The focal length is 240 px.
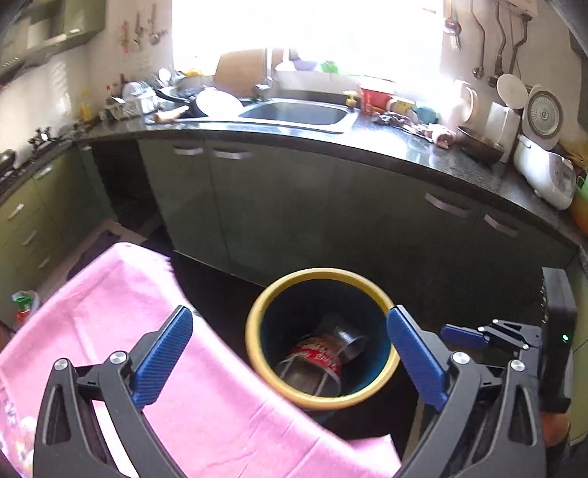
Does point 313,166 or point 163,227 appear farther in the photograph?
point 163,227

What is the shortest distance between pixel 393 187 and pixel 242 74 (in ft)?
3.046

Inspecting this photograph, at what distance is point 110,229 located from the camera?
1.431 metres

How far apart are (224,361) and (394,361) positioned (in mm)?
228

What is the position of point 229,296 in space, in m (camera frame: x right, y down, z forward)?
(-0.304, 0.272, 1.072)

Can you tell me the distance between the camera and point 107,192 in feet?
3.824

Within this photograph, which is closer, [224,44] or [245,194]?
[245,194]

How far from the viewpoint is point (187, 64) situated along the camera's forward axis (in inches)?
40.94

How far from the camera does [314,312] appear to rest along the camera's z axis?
44.5 centimetres

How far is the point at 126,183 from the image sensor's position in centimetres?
99.9

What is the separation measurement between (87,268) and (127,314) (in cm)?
13.2

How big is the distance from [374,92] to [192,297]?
121.4cm

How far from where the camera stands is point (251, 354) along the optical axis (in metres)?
0.289

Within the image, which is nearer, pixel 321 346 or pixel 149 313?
pixel 149 313

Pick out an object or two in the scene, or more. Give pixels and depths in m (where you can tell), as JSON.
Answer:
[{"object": "bin", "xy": [322, 400], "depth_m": 0.244}, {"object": "red printed cup", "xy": [317, 358], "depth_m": 0.391}, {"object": "brown tray", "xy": [309, 377], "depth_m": 0.375}, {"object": "clear plastic cup", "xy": [343, 335]}]

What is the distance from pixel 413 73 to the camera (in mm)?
756

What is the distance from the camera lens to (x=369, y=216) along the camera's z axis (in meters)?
0.621

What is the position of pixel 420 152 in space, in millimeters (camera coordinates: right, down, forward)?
(333, -228, 527)
